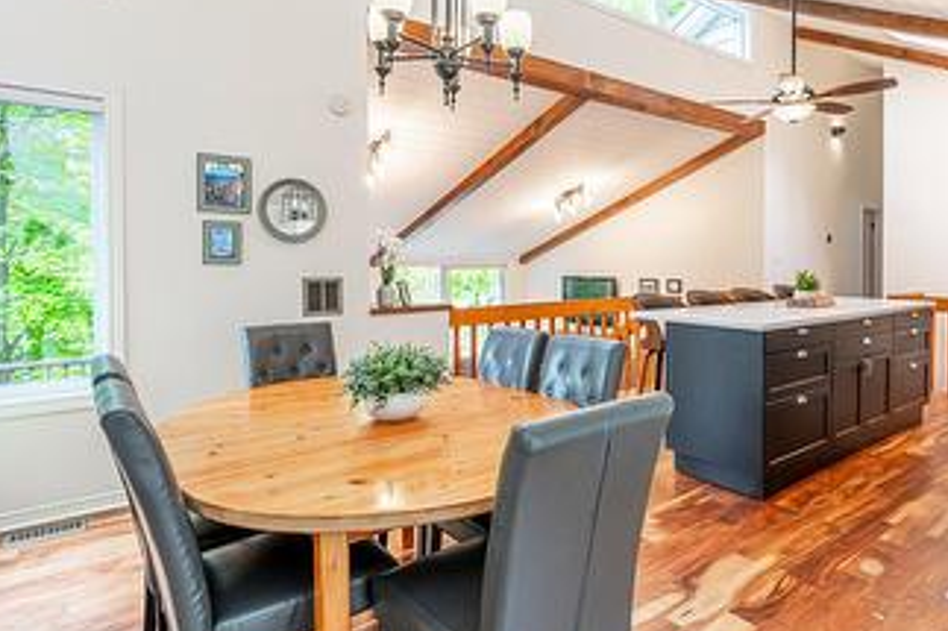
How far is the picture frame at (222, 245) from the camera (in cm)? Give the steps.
Endpoints: (222, 219), (222, 265)
True span: about 25.6 cm
Span in pixels = 265 - 219 = 46 px
Focal length: about 660 px
Depth = focal length * true span / span in pixels = 660 * 25.6 / 46 = 367.3 cm
